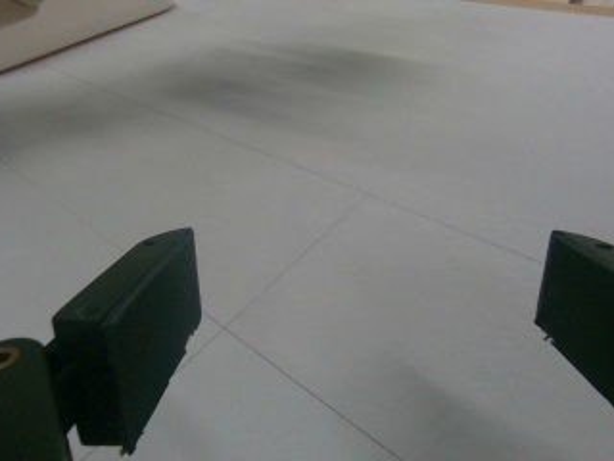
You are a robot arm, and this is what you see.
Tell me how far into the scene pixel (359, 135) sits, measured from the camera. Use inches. ~9.5 in.
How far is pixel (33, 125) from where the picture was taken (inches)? ~11.7 in.
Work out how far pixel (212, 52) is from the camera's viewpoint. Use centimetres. ~36.5 cm.
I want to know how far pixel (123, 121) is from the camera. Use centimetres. ~28.7 cm.
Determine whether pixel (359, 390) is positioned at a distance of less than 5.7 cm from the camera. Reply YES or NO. NO.
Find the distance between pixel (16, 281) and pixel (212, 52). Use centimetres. ~25.4 cm.
